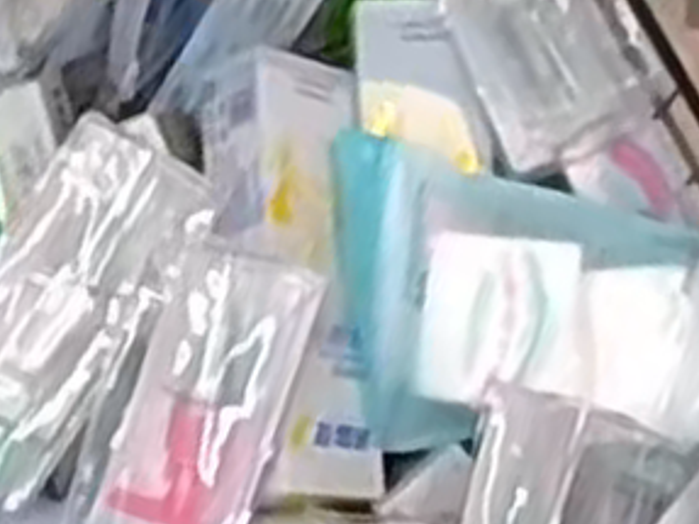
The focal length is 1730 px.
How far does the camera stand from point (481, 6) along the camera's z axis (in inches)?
28.14

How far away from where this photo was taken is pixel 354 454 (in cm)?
69.5

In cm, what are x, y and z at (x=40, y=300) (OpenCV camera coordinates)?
(-11.9, 1.5, 67.2)

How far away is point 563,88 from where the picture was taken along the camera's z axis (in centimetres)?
70.7

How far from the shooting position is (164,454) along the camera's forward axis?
2.176 feet

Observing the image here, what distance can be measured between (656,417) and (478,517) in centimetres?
8.8

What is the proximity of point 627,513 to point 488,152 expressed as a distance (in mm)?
157

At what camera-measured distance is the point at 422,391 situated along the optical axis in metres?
0.71

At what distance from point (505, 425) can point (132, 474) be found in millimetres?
143

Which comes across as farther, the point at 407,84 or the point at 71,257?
the point at 407,84

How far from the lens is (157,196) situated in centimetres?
67.6

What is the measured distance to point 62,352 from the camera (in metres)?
0.67

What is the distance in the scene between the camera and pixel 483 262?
69.5cm

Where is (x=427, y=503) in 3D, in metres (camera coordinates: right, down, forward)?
(0.032, 0.098, 0.707)

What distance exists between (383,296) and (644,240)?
0.11m

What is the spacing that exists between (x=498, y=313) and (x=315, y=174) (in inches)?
3.82

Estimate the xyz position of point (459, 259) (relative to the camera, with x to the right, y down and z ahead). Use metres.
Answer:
(0.044, -0.001, 0.701)

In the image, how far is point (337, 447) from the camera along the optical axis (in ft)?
2.28

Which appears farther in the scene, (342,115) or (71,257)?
(342,115)

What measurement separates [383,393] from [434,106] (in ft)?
0.40
